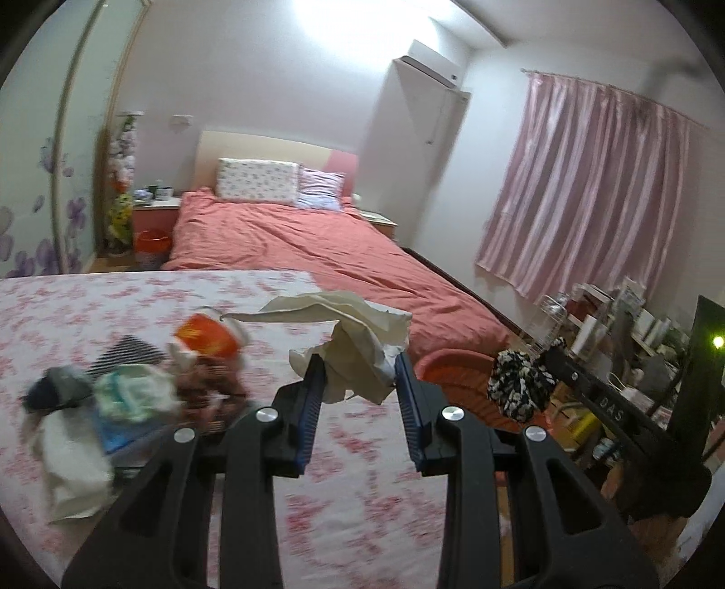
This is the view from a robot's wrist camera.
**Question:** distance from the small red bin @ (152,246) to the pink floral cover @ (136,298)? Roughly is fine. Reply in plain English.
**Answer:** Measured point to point, the small red bin @ (152,246) and the pink floral cover @ (136,298) are 168 cm apart.

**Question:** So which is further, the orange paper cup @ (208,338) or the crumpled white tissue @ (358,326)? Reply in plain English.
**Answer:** In this photo, of the orange paper cup @ (208,338) and the crumpled white tissue @ (358,326), the more distant one is the orange paper cup.

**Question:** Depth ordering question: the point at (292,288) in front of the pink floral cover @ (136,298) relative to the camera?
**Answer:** no

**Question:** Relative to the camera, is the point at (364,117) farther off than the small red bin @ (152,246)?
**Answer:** yes

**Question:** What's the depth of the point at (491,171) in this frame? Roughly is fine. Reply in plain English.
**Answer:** The point at (491,171) appears at a camera distance of 246 cm.

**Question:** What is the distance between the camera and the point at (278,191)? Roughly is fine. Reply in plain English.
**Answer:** The point at (278,191) is at a depth of 203 cm.

